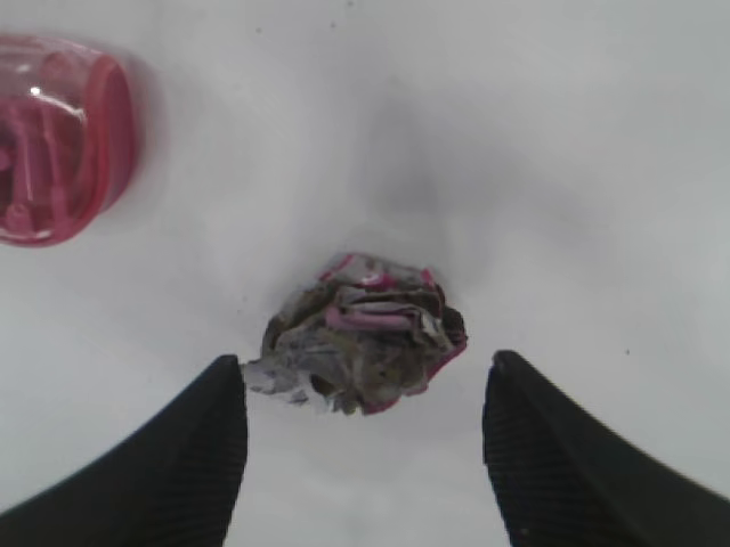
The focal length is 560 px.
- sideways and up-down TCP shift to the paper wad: left: 0.1 centimeters, then up: 0.6 centimeters
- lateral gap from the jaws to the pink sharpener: left: 5.7 centimeters
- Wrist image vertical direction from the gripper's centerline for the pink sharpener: up
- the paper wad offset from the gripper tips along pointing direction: 0.5 centimeters
